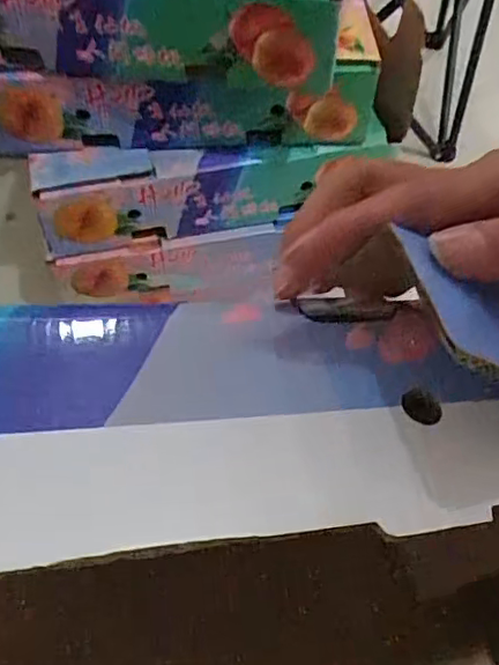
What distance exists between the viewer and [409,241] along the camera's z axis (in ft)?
0.722

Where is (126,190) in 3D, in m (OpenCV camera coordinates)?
(-0.130, -0.150, 0.710)

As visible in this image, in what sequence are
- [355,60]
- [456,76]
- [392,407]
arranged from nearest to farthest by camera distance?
1. [392,407]
2. [355,60]
3. [456,76]

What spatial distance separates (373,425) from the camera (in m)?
0.214

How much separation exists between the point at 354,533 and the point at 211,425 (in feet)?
0.175

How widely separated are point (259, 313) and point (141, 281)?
1.969 ft

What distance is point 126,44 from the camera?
23.63 inches

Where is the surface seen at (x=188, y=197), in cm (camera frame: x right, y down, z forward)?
(-6.6, -14.8, 73.5)

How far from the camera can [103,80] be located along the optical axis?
2.101ft

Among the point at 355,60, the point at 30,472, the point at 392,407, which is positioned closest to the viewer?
the point at 30,472

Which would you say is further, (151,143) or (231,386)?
(151,143)

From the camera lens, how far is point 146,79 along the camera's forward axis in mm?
635

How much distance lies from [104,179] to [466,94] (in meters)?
0.738

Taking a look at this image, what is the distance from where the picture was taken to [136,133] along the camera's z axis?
2.330 ft

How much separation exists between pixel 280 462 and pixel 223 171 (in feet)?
1.890

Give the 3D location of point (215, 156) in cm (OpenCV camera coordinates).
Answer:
(-3.6, -18.7, 71.6)

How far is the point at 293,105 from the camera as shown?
0.681 m

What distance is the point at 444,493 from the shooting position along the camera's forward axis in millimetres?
200

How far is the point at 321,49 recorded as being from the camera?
1.992 feet

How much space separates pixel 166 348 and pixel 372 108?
56.2 cm

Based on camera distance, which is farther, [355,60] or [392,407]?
[355,60]

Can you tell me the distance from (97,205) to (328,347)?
0.543m

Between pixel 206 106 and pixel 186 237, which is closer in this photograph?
pixel 206 106
